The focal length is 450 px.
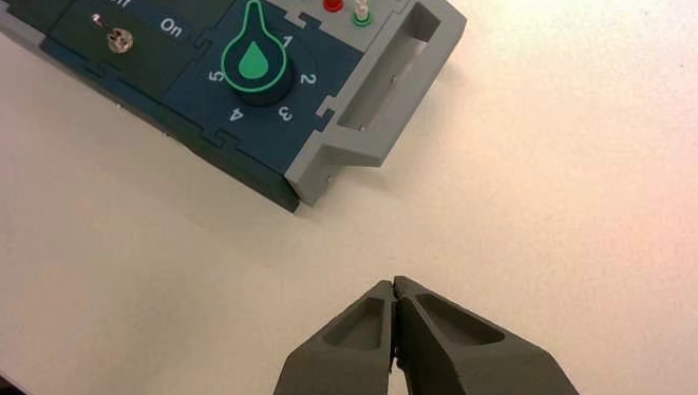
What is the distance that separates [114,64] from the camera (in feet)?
1.025

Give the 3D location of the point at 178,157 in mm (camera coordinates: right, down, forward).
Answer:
(-143, -33, 386)

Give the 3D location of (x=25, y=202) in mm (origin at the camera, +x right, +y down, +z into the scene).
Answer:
(-272, 4, 385)

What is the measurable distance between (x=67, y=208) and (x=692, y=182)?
1.700 ft

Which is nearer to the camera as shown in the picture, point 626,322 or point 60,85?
point 626,322

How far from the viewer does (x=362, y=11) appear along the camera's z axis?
0.302 m

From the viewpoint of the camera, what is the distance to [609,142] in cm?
36.8

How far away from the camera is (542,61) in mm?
388

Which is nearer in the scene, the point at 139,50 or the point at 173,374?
the point at 139,50

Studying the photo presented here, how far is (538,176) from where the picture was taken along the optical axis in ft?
1.197

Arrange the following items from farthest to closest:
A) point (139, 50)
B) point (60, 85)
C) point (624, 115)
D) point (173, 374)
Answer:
point (60, 85) > point (624, 115) > point (173, 374) > point (139, 50)

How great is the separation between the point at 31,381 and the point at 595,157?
0.488m

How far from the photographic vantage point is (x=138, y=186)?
382 mm

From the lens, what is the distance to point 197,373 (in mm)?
345

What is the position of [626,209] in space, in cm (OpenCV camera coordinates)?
(22.5, 1.0, 35.4)

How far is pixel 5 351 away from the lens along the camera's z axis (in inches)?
14.13

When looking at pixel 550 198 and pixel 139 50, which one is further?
pixel 550 198

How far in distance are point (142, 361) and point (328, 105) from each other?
24.7 cm

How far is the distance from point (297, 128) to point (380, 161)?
5.8 centimetres

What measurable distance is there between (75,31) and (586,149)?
0.397 metres

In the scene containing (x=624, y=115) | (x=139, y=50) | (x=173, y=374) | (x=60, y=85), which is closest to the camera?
(x=139, y=50)

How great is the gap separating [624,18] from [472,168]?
0.197 m

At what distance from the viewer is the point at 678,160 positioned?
0.361m
